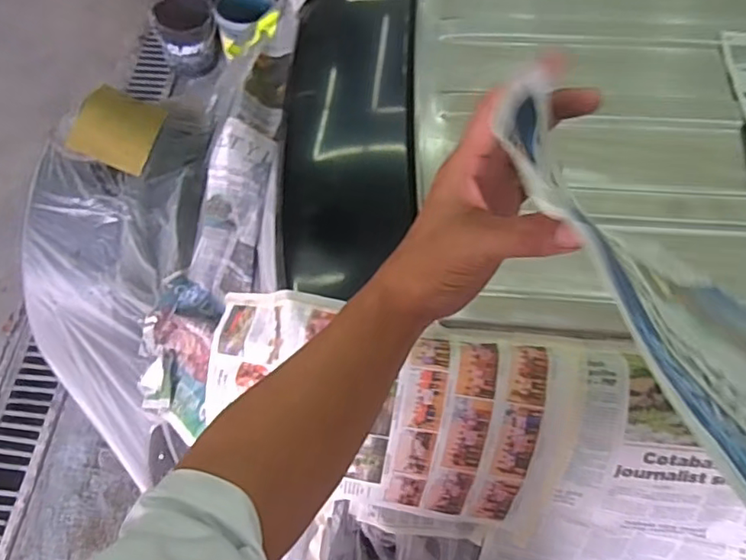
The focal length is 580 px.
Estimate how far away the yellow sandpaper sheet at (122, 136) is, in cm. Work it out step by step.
Edge pixels: (73, 116), (154, 146)
Real span ≈ 17.4 cm
Apparent span = √((154 - 73)² + (146 - 116)²) = 86 px
Depth = focal length · real span / apparent span = 580 · 17.4 / 86 = 117.3 cm
